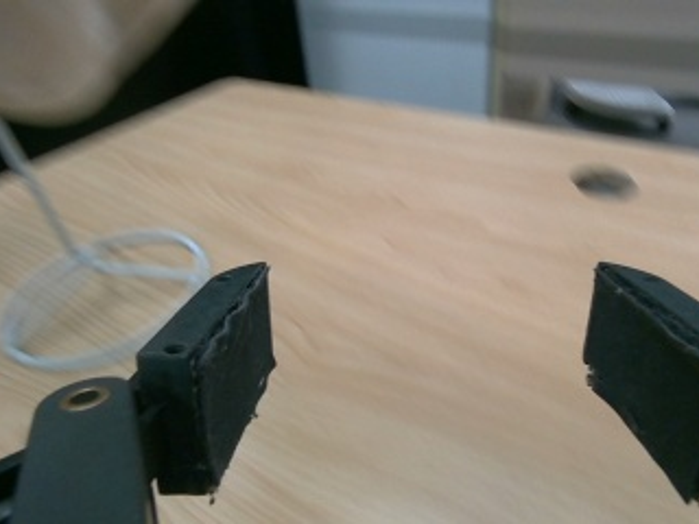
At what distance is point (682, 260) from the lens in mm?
297

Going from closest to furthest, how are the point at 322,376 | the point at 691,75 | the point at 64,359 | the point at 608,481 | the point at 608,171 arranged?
the point at 608,481 < the point at 322,376 < the point at 64,359 < the point at 608,171 < the point at 691,75

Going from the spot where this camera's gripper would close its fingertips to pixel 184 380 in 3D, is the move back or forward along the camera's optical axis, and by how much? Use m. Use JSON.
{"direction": "back", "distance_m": 0.044}

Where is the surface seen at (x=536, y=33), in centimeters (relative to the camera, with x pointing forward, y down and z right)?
(130.4, -65.0, 53.1)

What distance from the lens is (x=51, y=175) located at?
52.9 cm

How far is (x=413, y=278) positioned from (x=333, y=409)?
110mm

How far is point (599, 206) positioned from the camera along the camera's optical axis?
14.03 inches

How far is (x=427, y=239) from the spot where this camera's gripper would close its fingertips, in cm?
24.4

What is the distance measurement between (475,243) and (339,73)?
1405 millimetres

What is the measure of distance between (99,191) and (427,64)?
48.14 inches

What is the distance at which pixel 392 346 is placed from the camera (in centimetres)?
27.5

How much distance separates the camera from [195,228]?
1.330ft

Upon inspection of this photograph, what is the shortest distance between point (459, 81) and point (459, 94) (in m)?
0.04

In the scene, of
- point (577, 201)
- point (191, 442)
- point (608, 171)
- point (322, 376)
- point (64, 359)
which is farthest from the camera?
point (608, 171)

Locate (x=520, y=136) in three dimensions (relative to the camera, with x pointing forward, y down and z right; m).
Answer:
(0.466, -0.127, 0.173)

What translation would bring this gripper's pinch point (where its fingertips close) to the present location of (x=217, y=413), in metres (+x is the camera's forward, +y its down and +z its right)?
(-0.037, 0.017, -0.038)

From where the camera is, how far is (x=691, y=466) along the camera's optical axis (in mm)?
66

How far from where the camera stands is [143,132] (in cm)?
59.8

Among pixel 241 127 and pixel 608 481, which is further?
pixel 241 127

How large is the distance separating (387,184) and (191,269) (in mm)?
179

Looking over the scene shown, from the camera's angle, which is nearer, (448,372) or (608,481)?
(608,481)

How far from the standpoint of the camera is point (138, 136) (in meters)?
0.59

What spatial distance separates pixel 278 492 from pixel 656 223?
1.018 ft

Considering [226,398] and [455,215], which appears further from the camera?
[455,215]

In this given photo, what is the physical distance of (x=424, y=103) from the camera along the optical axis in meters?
1.53

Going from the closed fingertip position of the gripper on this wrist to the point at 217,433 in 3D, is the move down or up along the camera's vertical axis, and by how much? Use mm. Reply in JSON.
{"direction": "down", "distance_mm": 19}

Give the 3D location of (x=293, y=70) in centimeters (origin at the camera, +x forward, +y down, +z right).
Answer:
(154.1, -61.4, -17.6)
